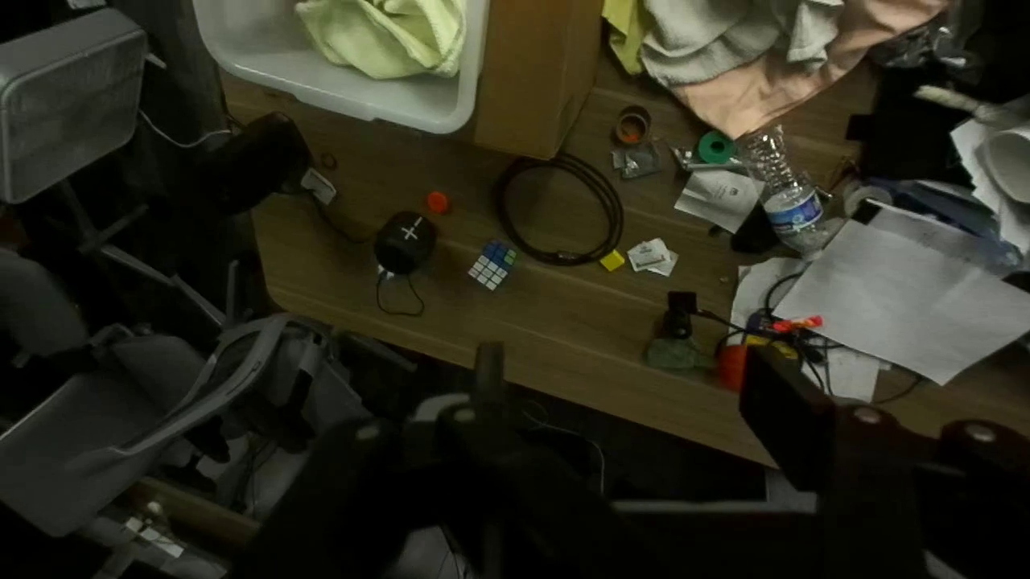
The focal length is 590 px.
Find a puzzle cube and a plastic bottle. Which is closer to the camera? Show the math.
Puzzle cube: pixel (492, 264), depth ~ 103.3 cm
Plastic bottle: pixel (793, 210), depth ~ 78.2 cm
Comparison: 78.2 < 103.3
Closer: plastic bottle
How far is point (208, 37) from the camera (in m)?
0.541
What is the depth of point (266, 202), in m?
1.163
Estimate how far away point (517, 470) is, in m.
0.095
